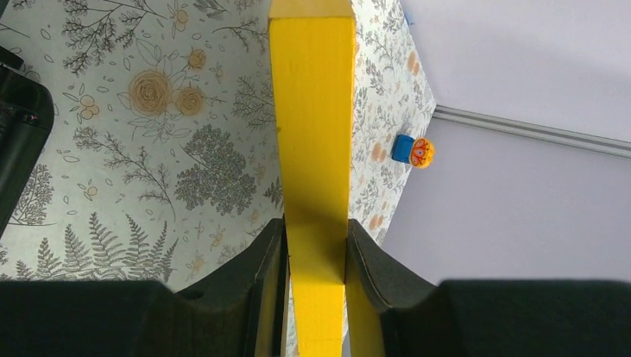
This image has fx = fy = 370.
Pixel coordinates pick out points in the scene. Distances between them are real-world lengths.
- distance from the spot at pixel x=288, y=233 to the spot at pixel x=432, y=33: 686 millimetres
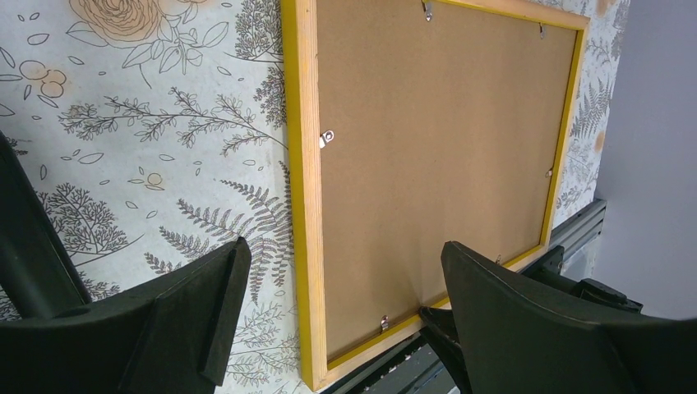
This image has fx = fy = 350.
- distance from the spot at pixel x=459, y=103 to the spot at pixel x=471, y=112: 23 millimetres
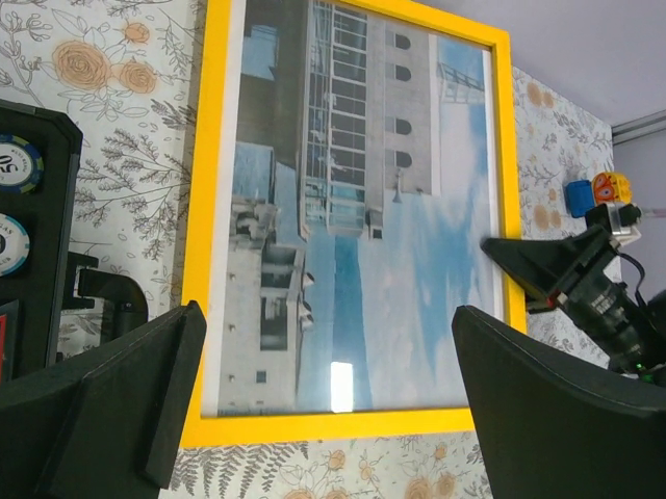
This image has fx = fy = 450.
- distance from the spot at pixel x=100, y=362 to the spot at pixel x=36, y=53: 336 millimetres
